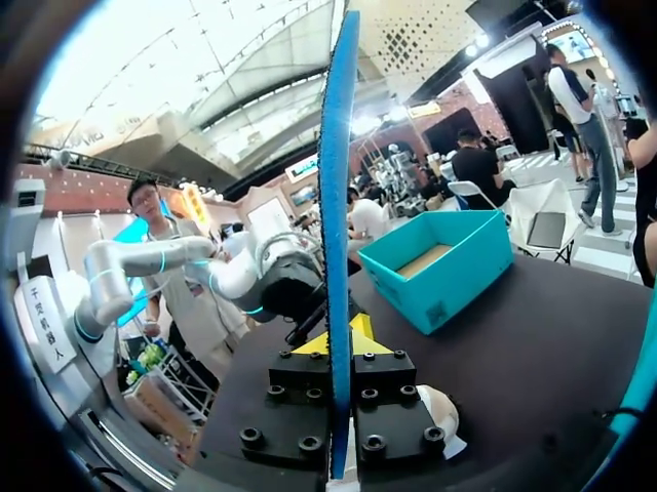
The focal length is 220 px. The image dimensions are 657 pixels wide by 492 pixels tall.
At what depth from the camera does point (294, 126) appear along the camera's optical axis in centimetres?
588.9

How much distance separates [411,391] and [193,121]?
20.626 feet

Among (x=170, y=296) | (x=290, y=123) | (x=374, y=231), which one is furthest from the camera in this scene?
(x=290, y=123)

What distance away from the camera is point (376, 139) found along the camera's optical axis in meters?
6.04

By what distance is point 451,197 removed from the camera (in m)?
4.40

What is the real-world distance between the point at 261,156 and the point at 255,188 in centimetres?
115.8

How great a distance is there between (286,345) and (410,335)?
16.24 inches

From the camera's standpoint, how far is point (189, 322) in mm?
864

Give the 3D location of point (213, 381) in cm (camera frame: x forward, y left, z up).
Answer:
(174.2, 143.9, -143.0)

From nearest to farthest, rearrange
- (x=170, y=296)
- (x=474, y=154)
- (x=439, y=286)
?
(x=439, y=286)
(x=170, y=296)
(x=474, y=154)

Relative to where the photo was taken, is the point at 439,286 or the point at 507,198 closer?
the point at 439,286

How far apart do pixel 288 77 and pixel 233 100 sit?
163.7 cm

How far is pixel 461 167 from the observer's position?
1622 mm

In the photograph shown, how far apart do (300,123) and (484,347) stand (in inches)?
282.83

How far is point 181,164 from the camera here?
4276 mm

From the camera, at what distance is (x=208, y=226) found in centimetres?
427.5

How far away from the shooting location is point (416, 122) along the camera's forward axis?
5.30m

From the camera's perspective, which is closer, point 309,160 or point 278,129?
point 278,129

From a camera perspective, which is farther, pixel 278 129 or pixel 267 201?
pixel 267 201

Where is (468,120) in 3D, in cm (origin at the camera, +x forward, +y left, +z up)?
(467.2, -365.5, 386.4)

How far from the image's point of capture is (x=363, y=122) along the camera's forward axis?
591.3cm

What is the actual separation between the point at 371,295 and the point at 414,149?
6250 millimetres

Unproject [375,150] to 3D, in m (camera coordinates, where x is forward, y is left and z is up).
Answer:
(6.162, -0.983, 3.186)
